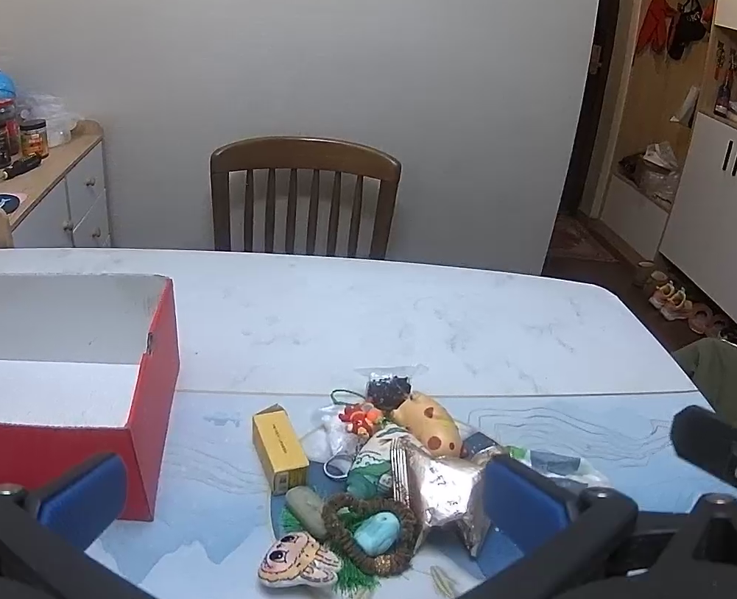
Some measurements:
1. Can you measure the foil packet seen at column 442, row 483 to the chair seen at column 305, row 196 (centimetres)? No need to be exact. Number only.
105
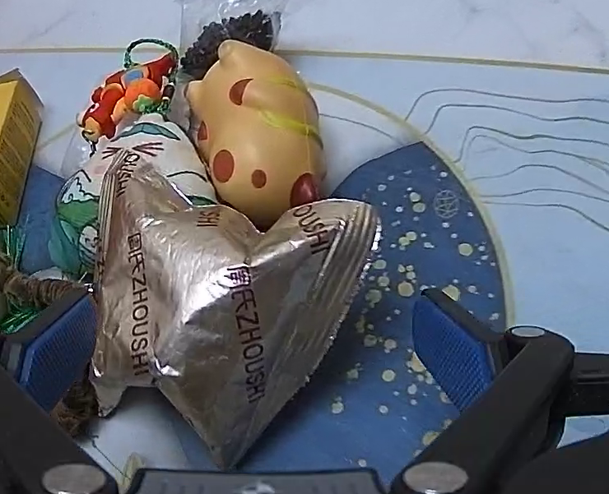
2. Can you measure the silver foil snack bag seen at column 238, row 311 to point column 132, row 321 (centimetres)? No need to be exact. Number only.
3
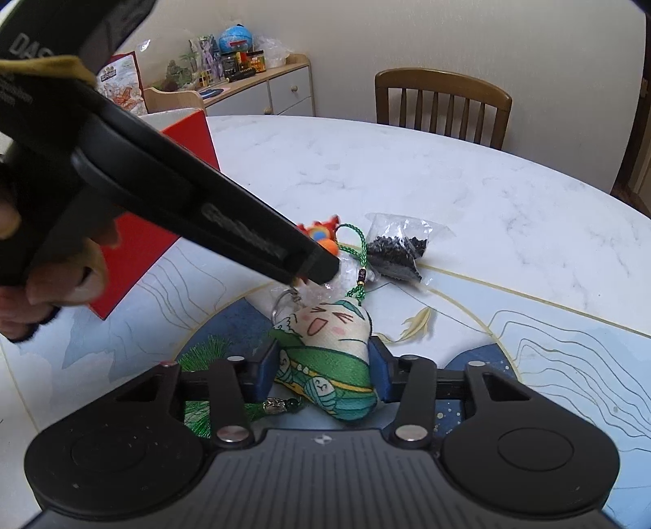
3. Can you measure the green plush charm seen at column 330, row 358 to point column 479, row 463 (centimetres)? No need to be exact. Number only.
9
